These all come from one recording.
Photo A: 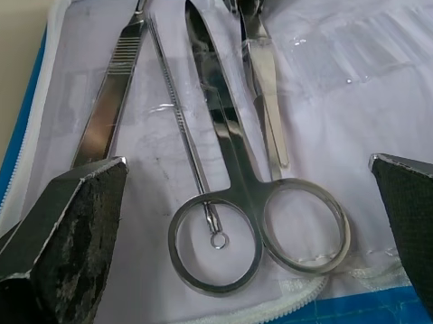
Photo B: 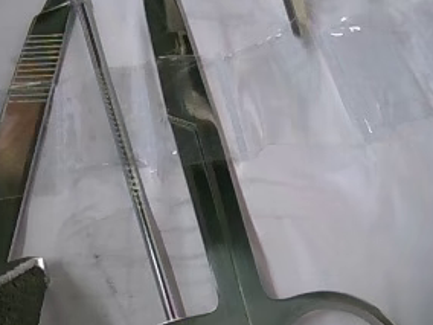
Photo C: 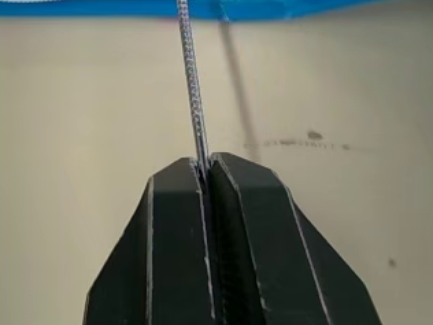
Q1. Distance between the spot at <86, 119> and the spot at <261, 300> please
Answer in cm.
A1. 9.5 cm

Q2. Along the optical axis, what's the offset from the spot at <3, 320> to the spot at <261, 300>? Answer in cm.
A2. -6.8 cm

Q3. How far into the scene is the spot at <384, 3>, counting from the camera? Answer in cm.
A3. 17.2 cm

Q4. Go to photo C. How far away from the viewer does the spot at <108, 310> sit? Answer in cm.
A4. 6.3 cm

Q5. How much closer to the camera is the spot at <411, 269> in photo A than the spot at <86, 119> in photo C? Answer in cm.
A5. 6.6 cm

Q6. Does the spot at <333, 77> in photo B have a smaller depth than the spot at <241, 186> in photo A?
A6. no

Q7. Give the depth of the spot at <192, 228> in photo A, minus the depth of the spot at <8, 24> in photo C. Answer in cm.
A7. -4.5 cm

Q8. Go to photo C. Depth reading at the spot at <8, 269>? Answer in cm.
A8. 13.4 cm

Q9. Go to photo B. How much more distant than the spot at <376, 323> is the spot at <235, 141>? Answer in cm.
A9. 2.7 cm

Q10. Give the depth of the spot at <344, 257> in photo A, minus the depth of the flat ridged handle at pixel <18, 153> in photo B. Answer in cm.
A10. -3.3 cm

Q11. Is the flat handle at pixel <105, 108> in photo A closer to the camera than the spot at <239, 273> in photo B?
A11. no

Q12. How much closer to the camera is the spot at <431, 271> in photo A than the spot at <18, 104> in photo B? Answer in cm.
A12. 6.1 cm

